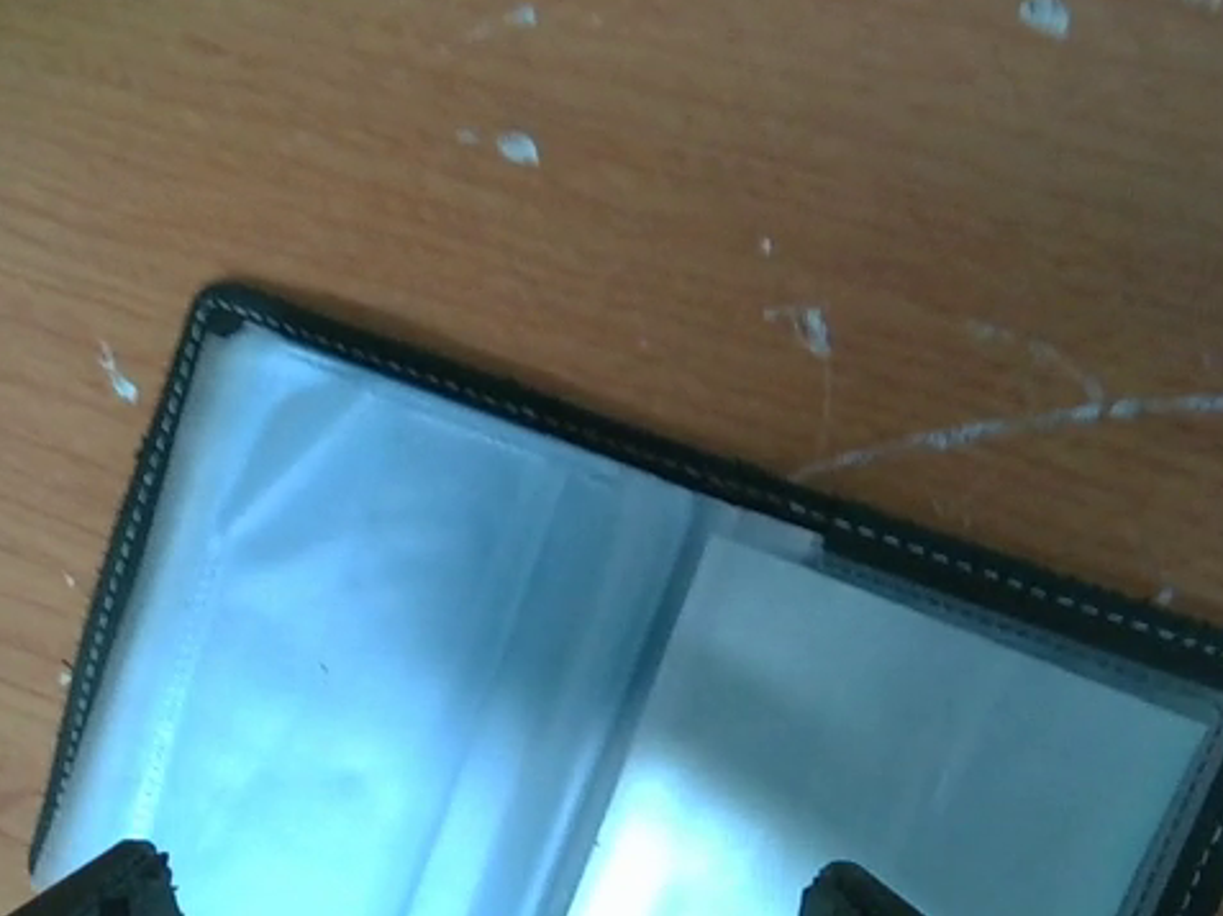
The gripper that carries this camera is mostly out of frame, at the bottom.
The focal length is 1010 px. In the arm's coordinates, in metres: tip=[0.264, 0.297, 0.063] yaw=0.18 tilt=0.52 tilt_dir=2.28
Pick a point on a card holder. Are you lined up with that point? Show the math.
Card holder: at (496, 699)
Where the gripper would land: (583, 781)
Offset right in the picture ≈ -0.012 m
Offset up in the picture ≈ 0.011 m
Picture right, in the arm's axes = (cos(yaw), sin(yaw)) = (cos(0.18), sin(0.18)) = (0.984, 0.179)
Picture up, in the arm's axes = (-sin(yaw), cos(yaw)) = (-0.179, 0.984)
Move = offset right × picture right + offset up × picture up = -0.012 × (0.984, 0.179) + 0.011 × (-0.179, 0.984) = (-0.014, 0.009) m
Target = tip + move = (0.264, 0.297) + (-0.014, 0.009) = (0.250, 0.306) m
Distance to move = √((-0.014)² + 0.009²) = 0.017 m
Lined up (within 0.02 m)? 0.017 < 0.02, so yes
